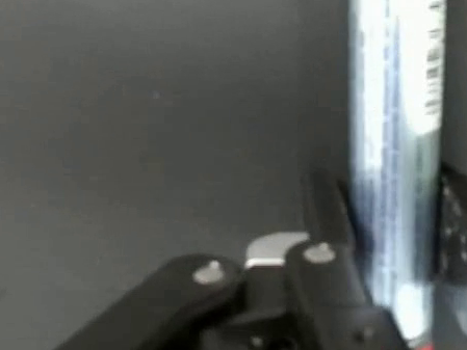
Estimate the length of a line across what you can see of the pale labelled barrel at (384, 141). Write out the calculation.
True size ≈ 1.8 cm
Edges: (349, 141), (440, 141)
Size in the image = 440 - 349 = 91 px
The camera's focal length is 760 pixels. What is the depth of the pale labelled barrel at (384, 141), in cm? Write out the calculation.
Depth = focal length · true size / size in the image = 760 · 1.8 / 91 = 15.0 cm
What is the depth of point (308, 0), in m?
0.163
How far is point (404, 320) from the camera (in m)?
0.162
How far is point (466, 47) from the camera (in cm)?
16.4
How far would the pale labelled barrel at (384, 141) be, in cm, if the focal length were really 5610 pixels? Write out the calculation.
Depth = focal length · true size / size in the image = 5610 · 1.8 / 91 = 111.0 cm
